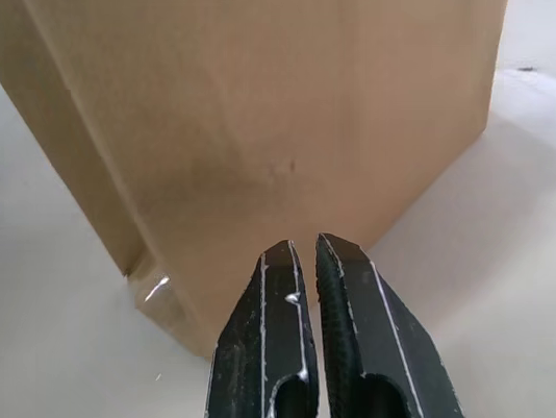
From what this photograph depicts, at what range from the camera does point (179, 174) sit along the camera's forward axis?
90 mm

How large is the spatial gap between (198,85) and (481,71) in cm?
13.6

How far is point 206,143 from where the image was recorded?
91 millimetres

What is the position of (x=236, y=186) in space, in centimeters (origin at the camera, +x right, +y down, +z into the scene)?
(-1.0, -0.6, 10.1)

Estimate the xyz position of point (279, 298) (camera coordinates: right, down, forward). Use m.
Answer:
(0.000, 0.015, 0.070)

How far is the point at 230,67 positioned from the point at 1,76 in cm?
6.6

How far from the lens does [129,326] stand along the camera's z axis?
0.168m

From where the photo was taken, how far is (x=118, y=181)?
8.3 centimetres

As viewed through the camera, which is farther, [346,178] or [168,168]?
[346,178]

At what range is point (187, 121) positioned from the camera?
8.8 cm

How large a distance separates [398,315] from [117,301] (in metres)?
0.143

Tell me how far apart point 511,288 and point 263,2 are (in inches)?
5.27

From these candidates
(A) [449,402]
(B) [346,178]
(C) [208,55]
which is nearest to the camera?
(A) [449,402]

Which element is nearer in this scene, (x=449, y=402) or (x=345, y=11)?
(x=449, y=402)

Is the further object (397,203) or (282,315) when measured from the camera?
(397,203)

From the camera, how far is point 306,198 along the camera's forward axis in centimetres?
11.9

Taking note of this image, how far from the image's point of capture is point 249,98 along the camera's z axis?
96 millimetres

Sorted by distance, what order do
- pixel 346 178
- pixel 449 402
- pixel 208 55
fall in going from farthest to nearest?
pixel 346 178 > pixel 208 55 > pixel 449 402

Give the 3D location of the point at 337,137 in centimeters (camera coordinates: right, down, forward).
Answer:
(1.7, -2.1, 11.9)

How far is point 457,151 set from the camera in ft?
0.637

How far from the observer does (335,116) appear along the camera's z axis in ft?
0.379

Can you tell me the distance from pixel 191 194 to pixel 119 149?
20mm
